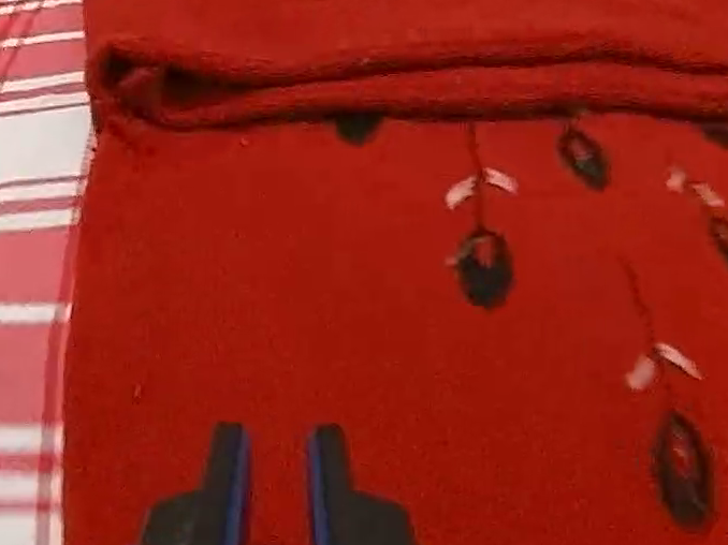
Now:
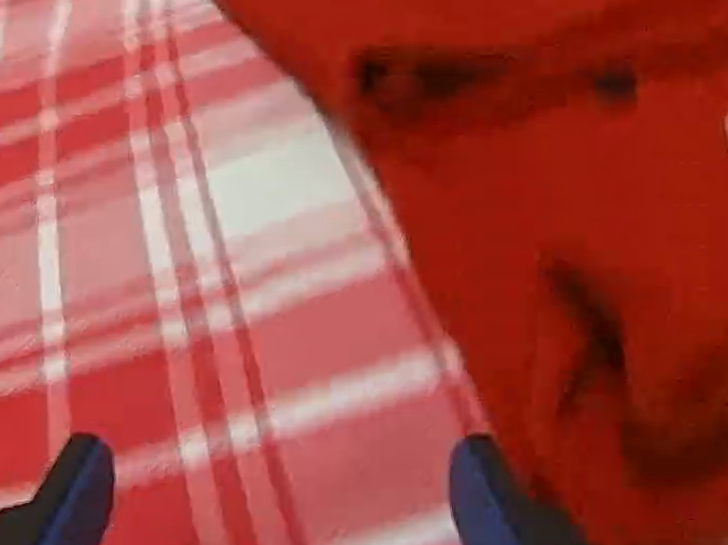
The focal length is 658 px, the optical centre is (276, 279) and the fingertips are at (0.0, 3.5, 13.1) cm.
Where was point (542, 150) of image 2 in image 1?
[248, 162]
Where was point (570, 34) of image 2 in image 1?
[336, 67]
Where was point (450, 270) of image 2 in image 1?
[103, 241]
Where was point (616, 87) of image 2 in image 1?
[361, 123]
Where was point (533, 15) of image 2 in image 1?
[309, 44]
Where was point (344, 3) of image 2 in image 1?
[139, 4]
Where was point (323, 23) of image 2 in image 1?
[112, 16]
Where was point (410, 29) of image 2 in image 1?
[173, 35]
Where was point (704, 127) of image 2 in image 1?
[433, 176]
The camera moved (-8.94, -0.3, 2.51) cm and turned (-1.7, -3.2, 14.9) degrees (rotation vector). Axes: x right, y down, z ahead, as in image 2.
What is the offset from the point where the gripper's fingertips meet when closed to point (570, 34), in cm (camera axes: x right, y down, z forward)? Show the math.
Same point in image 1: (336, 67)
Lens distortion: too large to triangulate
Depth ≈ 20.0 cm
Right of the camera ≈ 10.2 cm
Down from the camera ≈ -8.5 cm
From the fingertips = (right, down, depth) − fingertips = (10.2, -8.5, 20.0) − (0.0, 3.5, 13.1) = (10.2, -12.0, 6.9) cm
Would closing now pinch that exact spot? no
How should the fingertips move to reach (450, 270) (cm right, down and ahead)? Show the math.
Same point in image 1: (103, 241)
Lens distortion: small
Without the rotation = (103, 241) rotated by (1.7, 3.2, -14.9) degrees = (135, 263)
Shift in x = 135 − 450 = -315 px
Pixels from centre = 135 − 276 = -141 px
Depth = (focal length × move right − pixels from centre × move ahead) / shift = (658 × (-8.94) − (-141) × 2.51) / (-315) = (-5882.52 − (-353.91)) / (-315) = -5528.61 / (-315) = 17.6 cm
Right of the camera ≈ 4.8 cm
Down from the camera ≈ -0.2 cm
From the fingertips = (right, down, depth) − fingertips = (4.8, -0.2, 17.6) − (0.0, 3.5, 13.1) = (4.8, -3.7, 4.5) cm
Would closing now pinch that exact spot? no
